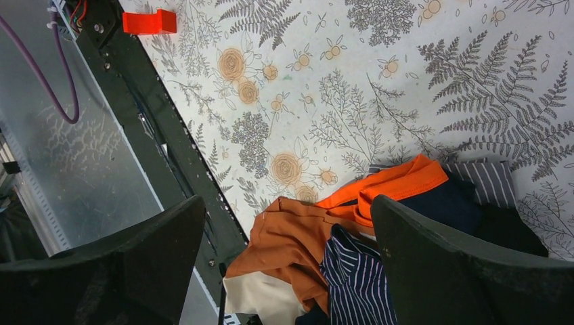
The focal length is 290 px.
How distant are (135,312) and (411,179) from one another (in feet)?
0.760

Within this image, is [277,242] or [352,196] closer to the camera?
[352,196]

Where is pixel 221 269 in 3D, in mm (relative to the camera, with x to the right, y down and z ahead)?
(-100, 151, 424)

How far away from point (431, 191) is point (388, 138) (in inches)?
2.87

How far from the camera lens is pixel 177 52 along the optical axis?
15.74 inches

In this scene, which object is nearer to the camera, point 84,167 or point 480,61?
point 480,61

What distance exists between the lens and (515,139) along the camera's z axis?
25.3 cm

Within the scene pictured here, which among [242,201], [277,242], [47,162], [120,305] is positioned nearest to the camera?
[120,305]

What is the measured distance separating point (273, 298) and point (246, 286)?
0.054 meters

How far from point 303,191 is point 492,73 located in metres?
0.221

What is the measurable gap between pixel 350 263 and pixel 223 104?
251 millimetres

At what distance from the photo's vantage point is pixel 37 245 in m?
0.745

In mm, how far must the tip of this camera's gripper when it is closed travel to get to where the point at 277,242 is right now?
228

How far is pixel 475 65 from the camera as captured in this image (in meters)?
0.255

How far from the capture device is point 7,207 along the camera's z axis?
0.777 metres

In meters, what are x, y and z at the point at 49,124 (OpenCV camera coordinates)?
(-0.479, -0.083, 0.577)

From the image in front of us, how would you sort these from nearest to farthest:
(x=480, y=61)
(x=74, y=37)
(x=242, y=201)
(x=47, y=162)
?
(x=480, y=61) < (x=242, y=201) < (x=74, y=37) < (x=47, y=162)

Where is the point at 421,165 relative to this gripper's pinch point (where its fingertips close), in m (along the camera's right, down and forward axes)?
(0.121, -0.019, 0.116)

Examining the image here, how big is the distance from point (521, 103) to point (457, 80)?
54mm

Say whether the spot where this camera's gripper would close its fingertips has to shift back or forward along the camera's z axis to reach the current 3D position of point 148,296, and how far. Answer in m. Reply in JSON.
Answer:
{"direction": "back", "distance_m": 0.059}

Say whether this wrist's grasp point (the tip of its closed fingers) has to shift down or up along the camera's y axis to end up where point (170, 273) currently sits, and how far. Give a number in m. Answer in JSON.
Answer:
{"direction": "down", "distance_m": 0.021}

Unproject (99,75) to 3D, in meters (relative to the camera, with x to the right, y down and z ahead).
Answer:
(-0.312, -0.148, 0.476)

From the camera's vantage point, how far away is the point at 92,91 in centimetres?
49.4

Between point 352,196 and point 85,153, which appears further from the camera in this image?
point 85,153

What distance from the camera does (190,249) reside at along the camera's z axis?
12.7 cm

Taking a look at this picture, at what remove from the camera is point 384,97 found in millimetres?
294

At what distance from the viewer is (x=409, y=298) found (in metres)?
0.104
